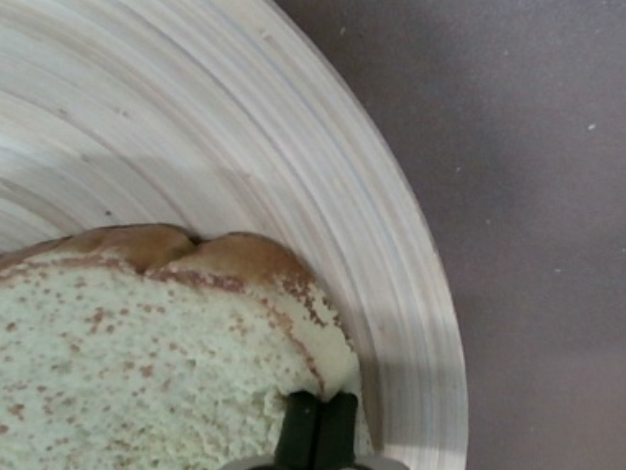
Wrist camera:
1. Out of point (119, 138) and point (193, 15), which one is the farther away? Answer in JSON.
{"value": "point (119, 138)"}
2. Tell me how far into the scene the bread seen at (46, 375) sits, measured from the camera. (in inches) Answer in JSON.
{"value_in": 6.5}
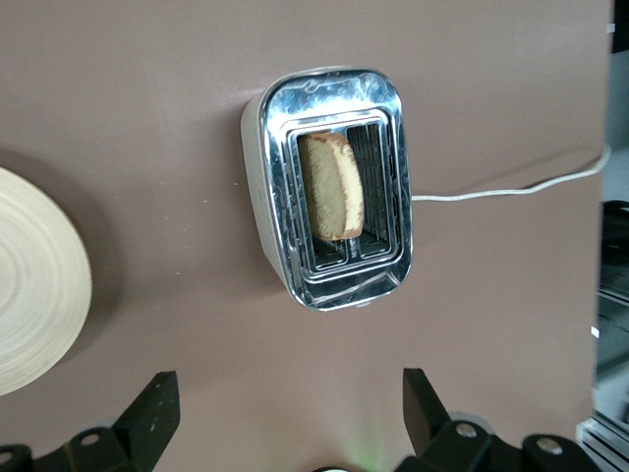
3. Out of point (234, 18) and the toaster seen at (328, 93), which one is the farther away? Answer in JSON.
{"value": "point (234, 18)"}
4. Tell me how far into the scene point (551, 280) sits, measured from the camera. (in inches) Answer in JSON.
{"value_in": 29.9}
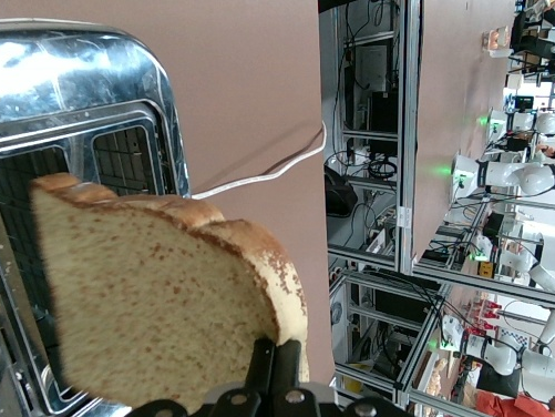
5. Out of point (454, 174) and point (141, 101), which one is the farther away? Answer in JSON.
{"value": "point (454, 174)"}
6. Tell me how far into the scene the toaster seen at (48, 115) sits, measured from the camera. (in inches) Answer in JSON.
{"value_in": 8.4}
